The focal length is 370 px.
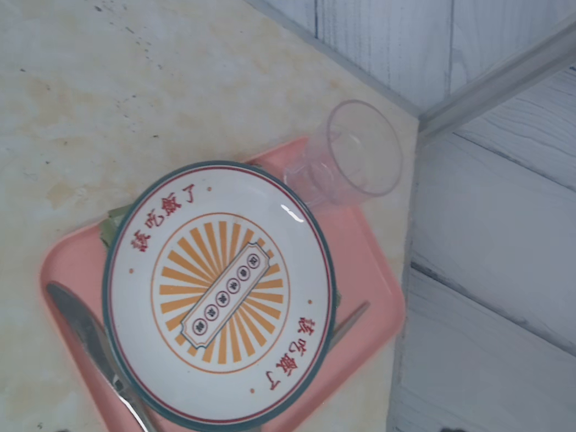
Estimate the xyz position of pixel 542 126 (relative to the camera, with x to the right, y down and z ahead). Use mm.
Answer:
(283, -93, 440)

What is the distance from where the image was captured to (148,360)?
0.259 meters

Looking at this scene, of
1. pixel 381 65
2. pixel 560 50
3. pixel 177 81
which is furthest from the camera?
pixel 381 65

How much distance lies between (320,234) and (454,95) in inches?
12.72

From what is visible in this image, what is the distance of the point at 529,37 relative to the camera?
1.503 ft

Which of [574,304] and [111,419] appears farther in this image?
[574,304]

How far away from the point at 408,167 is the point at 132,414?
41.6cm

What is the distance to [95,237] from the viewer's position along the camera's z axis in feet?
0.913

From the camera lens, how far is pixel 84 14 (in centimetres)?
32.6

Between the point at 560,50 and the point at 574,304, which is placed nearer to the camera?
the point at 574,304

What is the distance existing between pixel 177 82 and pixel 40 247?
0.619ft

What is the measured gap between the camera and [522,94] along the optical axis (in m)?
0.478

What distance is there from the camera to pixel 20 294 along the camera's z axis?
247mm

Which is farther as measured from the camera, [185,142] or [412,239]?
[412,239]

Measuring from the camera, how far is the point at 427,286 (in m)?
0.479

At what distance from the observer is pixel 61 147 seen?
0.942 feet

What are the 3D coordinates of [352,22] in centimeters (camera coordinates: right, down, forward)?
(7.9, -22.4, 47.6)

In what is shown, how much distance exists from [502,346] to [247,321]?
0.265 metres

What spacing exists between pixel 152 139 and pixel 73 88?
7.4 centimetres

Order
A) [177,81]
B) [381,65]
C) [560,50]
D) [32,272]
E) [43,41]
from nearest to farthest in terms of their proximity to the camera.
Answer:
1. [32,272]
2. [43,41]
3. [177,81]
4. [560,50]
5. [381,65]

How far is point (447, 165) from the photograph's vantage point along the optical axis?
1.750ft

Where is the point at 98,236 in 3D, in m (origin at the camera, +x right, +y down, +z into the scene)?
(-0.149, 0.015, 0.279)

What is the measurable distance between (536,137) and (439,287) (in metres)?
0.190
